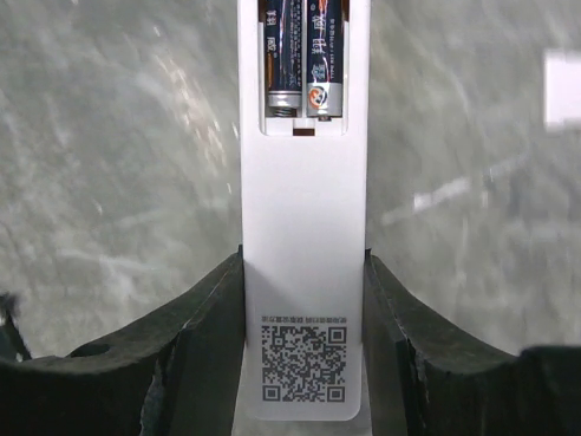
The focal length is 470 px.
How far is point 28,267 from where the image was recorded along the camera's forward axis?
0.636 ft

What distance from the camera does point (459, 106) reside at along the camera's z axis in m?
0.17

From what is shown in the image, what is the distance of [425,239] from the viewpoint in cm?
17.5

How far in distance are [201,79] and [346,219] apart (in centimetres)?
8.5

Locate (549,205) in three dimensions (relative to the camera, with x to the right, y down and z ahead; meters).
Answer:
(0.098, -0.005, 0.168)

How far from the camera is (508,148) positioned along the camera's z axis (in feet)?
0.55

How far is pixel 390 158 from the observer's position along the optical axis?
17.3cm

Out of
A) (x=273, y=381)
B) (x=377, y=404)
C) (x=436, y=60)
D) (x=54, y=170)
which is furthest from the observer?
(x=54, y=170)

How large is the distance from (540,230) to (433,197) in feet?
0.14

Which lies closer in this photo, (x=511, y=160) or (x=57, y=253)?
(x=511, y=160)

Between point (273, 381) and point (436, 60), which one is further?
point (436, 60)

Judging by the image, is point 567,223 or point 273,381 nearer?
point 273,381

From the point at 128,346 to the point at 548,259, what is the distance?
0.16 metres

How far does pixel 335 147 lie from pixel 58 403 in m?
0.10

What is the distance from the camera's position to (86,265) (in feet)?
0.63

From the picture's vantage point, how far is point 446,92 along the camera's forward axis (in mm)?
168

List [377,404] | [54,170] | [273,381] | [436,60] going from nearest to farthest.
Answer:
[377,404] < [273,381] < [436,60] < [54,170]

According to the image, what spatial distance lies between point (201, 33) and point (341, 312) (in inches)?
4.53

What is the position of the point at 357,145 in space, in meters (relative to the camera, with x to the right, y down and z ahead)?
(0.019, -0.020, 0.129)

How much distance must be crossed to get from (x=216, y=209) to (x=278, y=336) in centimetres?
6.3

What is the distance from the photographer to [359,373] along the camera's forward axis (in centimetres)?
14.2

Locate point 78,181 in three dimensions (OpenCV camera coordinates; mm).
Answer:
(-83, -14, 187)

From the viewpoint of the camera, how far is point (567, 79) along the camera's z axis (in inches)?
6.38
